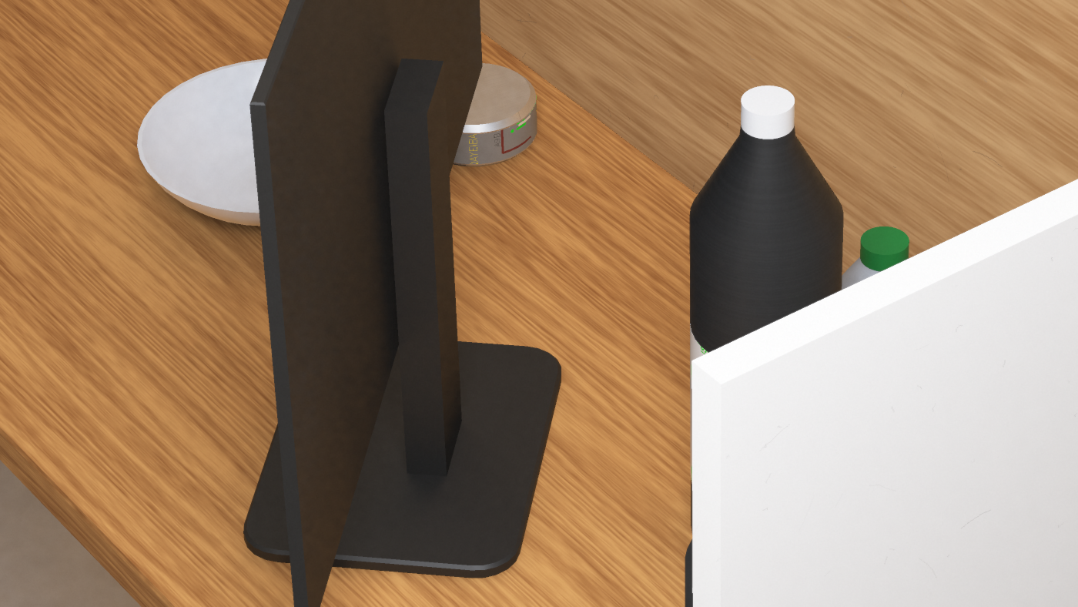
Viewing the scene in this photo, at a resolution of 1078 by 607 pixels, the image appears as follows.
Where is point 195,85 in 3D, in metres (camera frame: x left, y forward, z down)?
(0.239, 2.630, -0.152)

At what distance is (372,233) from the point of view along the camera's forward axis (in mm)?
2166

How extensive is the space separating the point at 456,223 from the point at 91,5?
396 millimetres

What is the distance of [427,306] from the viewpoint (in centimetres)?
224.9

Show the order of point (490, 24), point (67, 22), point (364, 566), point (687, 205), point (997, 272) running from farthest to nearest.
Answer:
point (490, 24) → point (67, 22) → point (687, 205) → point (364, 566) → point (997, 272)

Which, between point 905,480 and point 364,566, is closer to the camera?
point 905,480

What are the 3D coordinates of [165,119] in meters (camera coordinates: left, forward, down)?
(0.258, 2.609, -0.127)

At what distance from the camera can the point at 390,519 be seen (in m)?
2.296

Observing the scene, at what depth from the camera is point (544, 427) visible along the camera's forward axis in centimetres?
236.3

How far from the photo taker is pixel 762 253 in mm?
2122

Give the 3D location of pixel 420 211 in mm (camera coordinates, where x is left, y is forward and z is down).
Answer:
(70, 2207, -54)

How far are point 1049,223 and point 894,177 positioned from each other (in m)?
1.131

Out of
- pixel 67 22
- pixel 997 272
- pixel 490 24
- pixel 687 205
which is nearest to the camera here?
pixel 997 272

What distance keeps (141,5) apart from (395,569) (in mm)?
676

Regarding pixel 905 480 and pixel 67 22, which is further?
pixel 67 22

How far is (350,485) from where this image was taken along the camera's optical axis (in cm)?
215.6

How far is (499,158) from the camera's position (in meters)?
2.604

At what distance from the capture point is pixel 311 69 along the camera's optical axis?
77.29 inches

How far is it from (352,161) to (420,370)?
22.5cm

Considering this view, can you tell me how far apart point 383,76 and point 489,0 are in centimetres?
104.9

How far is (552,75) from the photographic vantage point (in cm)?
316.3

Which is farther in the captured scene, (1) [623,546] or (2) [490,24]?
(2) [490,24]

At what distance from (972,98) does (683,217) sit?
252 mm
